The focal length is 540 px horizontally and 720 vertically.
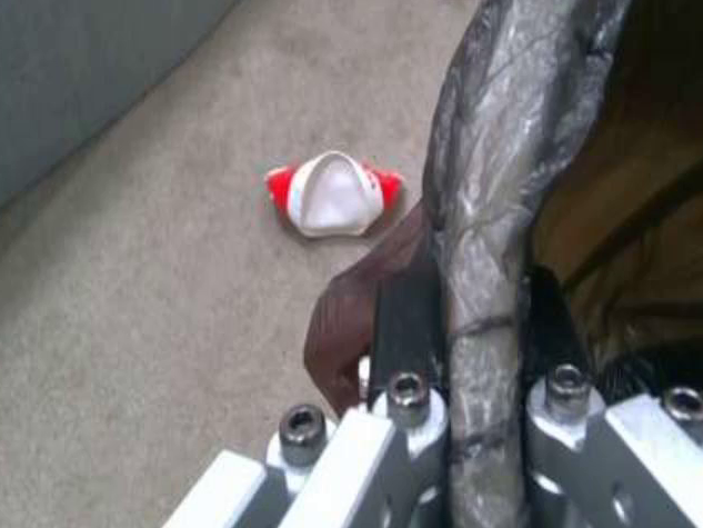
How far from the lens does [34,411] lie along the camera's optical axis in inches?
20.09

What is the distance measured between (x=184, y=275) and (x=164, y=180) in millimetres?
126

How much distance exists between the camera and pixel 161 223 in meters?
0.64

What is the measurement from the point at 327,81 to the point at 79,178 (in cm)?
33.3

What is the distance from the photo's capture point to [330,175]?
592mm

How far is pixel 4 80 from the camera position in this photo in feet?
1.96

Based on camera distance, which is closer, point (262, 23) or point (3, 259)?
point (3, 259)

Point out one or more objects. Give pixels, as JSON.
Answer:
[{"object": "dark bag liner", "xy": [501, 170]}]

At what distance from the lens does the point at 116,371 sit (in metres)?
0.53

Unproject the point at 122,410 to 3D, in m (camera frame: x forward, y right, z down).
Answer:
(0.510, -0.201, 0.097)

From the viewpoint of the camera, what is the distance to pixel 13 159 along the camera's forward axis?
2.089 ft

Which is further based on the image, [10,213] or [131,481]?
[10,213]

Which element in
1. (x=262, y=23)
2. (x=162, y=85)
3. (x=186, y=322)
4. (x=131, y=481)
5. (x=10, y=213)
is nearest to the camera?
(x=131, y=481)

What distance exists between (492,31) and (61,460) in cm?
48.6

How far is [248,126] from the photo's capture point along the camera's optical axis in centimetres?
73.8

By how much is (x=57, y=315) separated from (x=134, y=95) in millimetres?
282

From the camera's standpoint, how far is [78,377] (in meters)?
0.53

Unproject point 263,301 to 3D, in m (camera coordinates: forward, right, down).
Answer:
(0.575, -0.088, 0.029)
